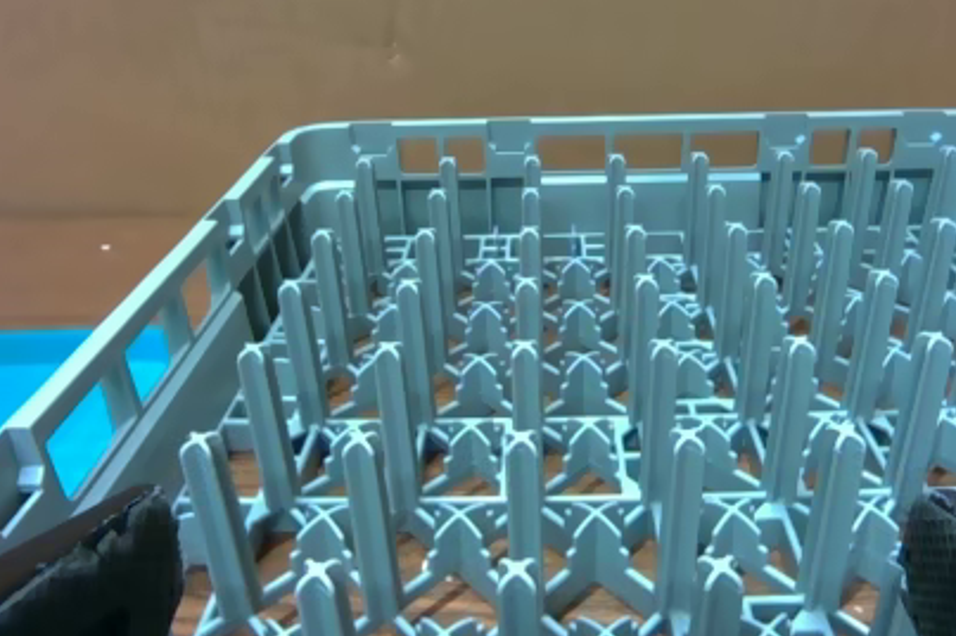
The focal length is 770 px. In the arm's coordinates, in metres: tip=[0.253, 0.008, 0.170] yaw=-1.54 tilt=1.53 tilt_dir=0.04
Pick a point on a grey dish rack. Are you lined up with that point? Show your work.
Grey dish rack: pixel (617, 414)
Spot straight below the gripper: below the picture
Gap right in the picture ≈ 0.030 m
Gap up in the picture ≈ 0.228 m
Picture right, in the arm's axes = (cos(yaw), sin(yaw)) = (cos(-1.54), sin(-1.54)) = (0.031, -1.000)
Picture up, in the arm's axes = (-sin(yaw), cos(yaw)) = (1.000, 0.031)
Move = gap right × picture right + gap up × picture up = 0.030 × (0.031, -1.000) + 0.228 × (1.000, 0.031) = (0.229, -0.023) m
Goal = tip + move = (0.253, 0.008) + (0.229, -0.023) = (0.482, -0.015) m
Length of the move = √(0.229² + (-0.023)²) = 0.230 m
Lined up (within 0.02 m)? 0.230 ≥ 0.02, so no
